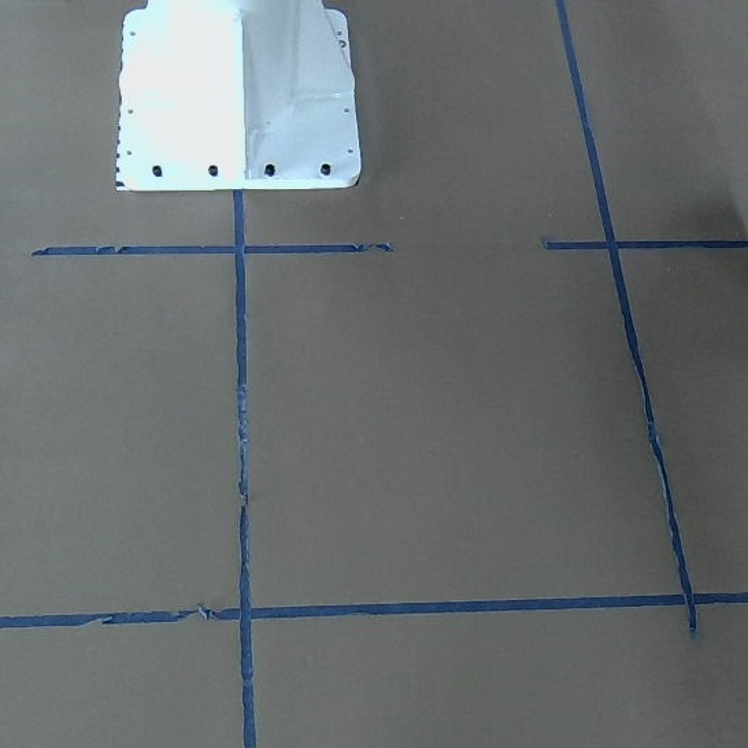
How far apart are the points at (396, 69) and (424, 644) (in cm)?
69.3
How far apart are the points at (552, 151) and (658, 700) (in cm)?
62.1
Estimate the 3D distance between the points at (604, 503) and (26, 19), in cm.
86.6
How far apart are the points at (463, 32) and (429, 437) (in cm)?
55.3
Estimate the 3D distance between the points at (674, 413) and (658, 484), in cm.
8.2
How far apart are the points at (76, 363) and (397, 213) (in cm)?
37.9
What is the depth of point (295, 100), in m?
1.057
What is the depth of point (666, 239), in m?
1.027
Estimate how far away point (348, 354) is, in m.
0.948
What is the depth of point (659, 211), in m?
1.045
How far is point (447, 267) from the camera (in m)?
1.006
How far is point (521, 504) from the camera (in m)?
0.888
